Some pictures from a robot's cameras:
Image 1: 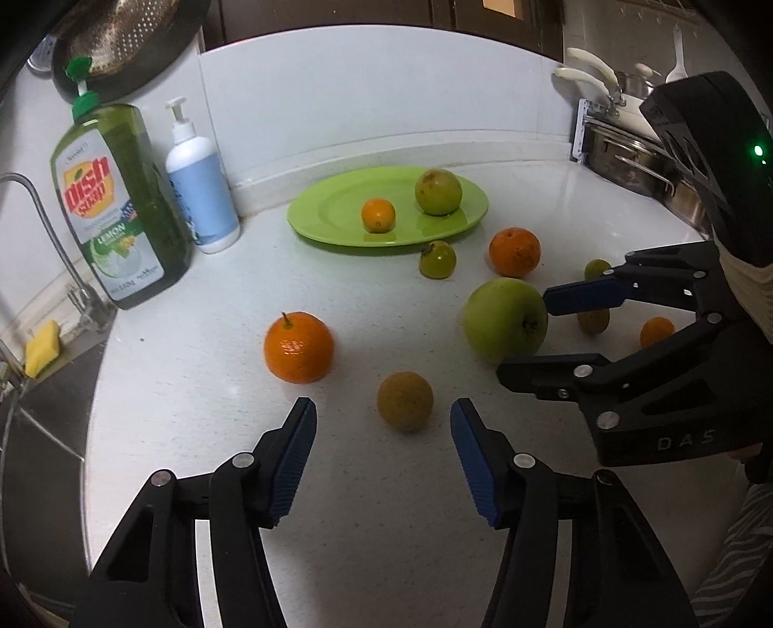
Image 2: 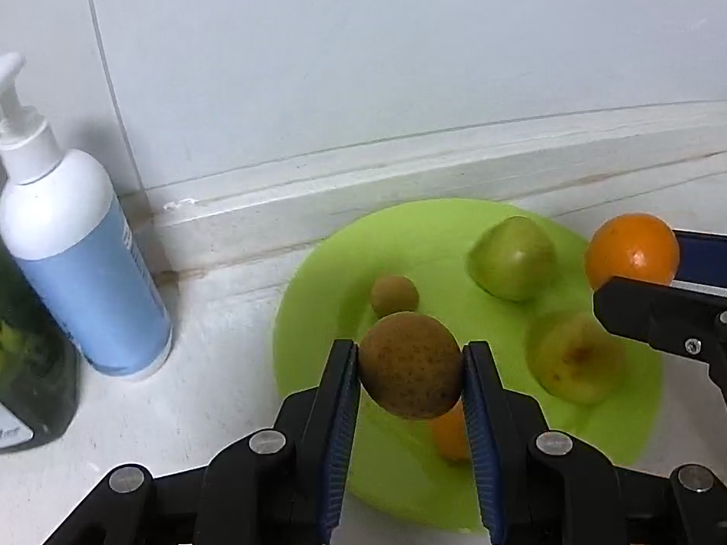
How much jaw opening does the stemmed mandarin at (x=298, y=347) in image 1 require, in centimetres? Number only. 4.0
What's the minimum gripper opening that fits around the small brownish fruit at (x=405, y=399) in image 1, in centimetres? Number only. 2.7
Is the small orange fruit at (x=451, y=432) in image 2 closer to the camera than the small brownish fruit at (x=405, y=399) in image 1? No.
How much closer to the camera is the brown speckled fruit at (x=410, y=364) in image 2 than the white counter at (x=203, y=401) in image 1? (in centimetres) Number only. 5.6
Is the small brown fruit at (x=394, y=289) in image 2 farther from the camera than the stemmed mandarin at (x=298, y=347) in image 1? Yes.
